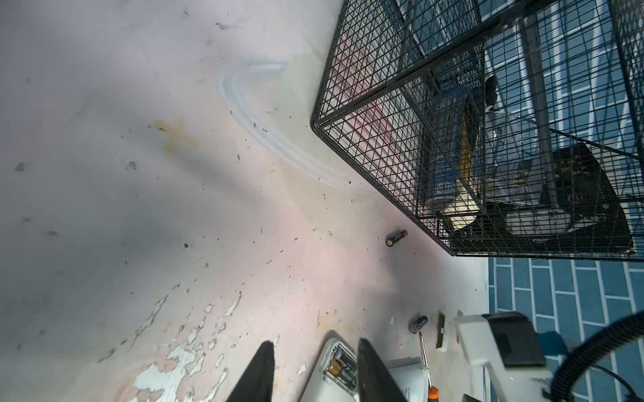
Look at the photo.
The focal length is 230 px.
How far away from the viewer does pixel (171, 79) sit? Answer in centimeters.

The depth is 13.8 cm.

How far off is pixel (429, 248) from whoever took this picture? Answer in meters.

Around 0.381 m.

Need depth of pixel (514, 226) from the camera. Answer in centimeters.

About 37.4 cm.

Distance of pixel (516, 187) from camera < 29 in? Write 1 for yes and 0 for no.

1

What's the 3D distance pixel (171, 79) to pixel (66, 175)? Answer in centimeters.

About 7.4 cm, straight-line.

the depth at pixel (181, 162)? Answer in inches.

The camera is 5.4 in from pixel (181, 162).

